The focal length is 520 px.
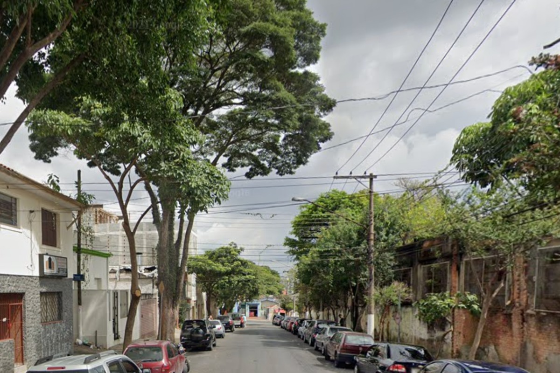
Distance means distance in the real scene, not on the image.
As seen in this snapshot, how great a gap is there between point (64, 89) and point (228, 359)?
1421 cm

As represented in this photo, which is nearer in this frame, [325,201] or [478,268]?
[478,268]

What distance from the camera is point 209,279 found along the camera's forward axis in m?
53.2

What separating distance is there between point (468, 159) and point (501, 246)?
170 inches

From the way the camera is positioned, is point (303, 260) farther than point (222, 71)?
Yes

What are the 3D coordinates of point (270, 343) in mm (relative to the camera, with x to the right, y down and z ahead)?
(-549, 9471, 31203)

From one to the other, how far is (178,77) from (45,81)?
10.4 m

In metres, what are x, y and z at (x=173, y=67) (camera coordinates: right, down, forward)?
(-4.05, -4.55, 19.75)

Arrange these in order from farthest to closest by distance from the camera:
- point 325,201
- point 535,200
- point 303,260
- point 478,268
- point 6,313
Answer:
1. point 325,201
2. point 303,260
3. point 478,268
4. point 6,313
5. point 535,200

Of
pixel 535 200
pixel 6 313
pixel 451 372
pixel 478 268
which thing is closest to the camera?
pixel 451 372

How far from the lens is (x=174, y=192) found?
16.5m

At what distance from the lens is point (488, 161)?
54.3 ft

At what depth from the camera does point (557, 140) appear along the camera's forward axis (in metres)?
7.78

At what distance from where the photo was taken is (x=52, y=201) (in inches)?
726

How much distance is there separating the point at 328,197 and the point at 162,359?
36558 mm

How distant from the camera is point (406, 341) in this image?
84.7ft

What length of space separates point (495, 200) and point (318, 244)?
2014 centimetres

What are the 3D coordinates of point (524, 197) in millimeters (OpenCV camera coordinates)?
(5785, 260, 12250)

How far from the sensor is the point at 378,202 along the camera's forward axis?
36.2 m

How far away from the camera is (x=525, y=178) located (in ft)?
35.1

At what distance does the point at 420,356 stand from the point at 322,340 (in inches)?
495

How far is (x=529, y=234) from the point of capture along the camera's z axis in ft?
41.7

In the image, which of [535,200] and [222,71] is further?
[222,71]
